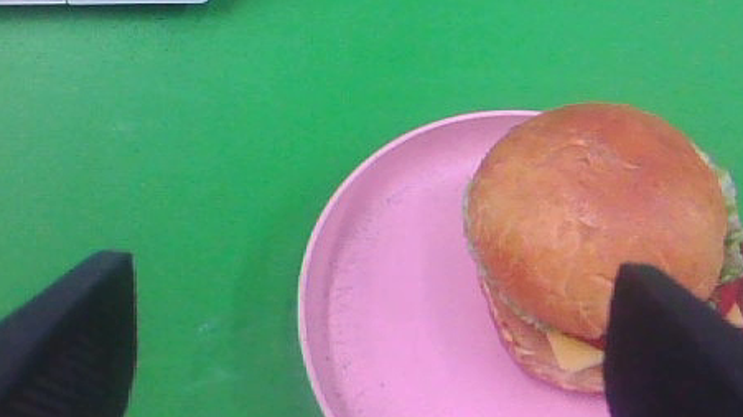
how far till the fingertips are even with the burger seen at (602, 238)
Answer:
16.1 cm
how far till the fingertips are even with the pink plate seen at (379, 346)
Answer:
20.4 cm
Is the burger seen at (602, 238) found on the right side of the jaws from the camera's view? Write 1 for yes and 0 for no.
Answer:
1
